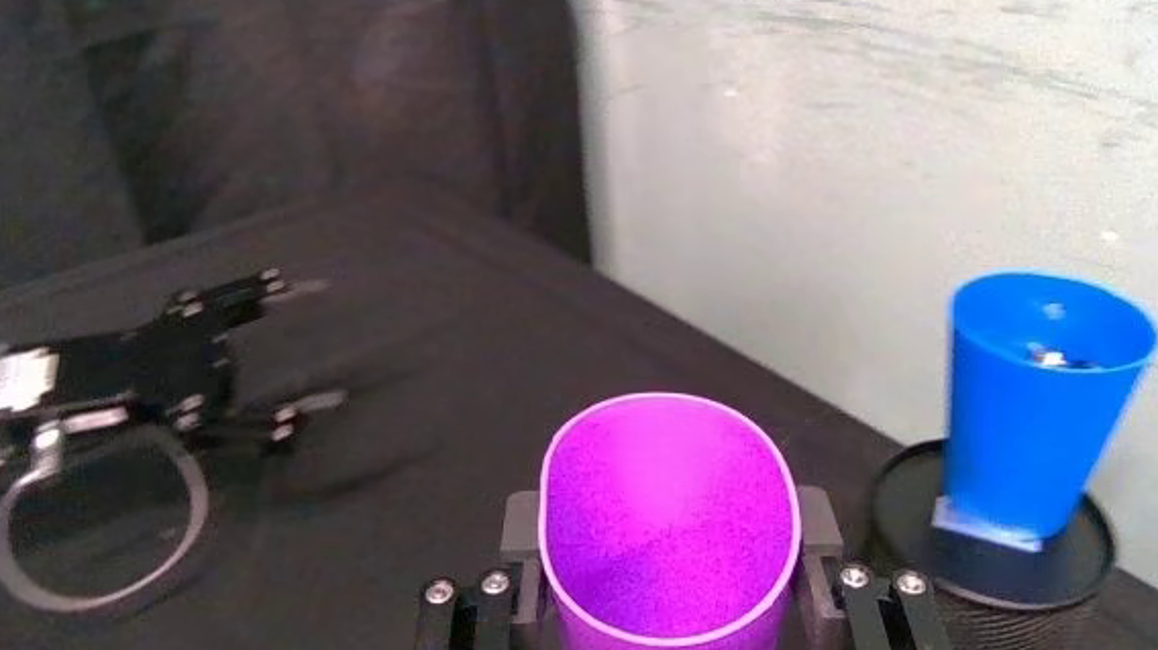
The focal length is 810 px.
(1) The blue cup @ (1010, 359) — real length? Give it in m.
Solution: 0.095
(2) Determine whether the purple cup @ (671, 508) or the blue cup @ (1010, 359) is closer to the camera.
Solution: purple cup
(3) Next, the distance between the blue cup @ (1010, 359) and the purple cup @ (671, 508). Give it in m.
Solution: 0.137
